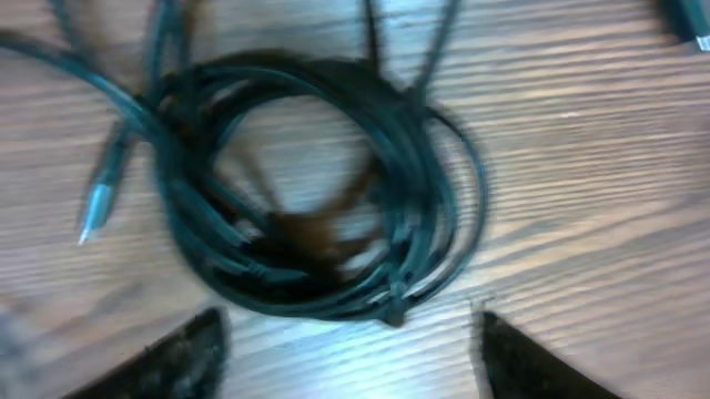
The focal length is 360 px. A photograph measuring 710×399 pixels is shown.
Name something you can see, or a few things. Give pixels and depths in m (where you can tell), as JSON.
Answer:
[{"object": "silvery plug", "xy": [99, 205], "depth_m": 0.137}, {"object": "cables", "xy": [322, 190]}]

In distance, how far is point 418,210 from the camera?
0.134m

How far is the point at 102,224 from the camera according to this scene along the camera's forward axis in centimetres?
14.1

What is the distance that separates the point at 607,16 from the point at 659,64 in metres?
0.032

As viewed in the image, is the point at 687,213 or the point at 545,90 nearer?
the point at 545,90

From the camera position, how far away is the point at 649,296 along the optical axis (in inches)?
7.31

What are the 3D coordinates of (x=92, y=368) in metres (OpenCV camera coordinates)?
(-0.123, 0.079, 0.167)

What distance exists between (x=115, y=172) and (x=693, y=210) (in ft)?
0.826

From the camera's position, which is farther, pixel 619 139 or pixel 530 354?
pixel 619 139

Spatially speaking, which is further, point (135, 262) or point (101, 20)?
point (135, 262)

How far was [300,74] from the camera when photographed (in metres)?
0.122

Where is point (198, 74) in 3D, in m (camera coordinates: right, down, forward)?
(-0.054, -0.043, 0.122)

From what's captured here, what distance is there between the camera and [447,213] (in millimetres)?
149

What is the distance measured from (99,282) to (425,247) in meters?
0.137

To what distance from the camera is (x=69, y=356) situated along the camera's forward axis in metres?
0.163

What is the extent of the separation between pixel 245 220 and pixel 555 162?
0.429ft

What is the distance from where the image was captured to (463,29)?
12.8 centimetres

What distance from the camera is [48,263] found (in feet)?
0.476
